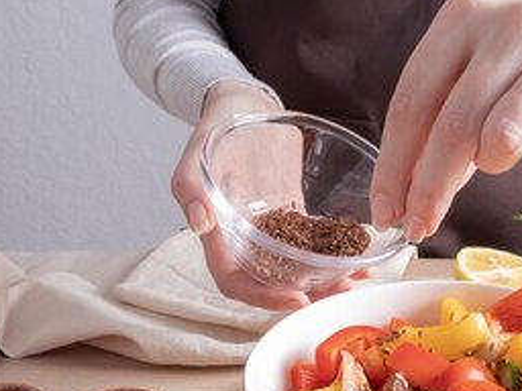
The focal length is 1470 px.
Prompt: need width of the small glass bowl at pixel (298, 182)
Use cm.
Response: 9.5 centimetres.

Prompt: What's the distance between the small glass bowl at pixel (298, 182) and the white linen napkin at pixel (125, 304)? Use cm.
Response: 13.1 centimetres.

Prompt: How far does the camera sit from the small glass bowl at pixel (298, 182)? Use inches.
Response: 32.6 inches.

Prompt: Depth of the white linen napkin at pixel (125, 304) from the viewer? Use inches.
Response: 34.1 inches.

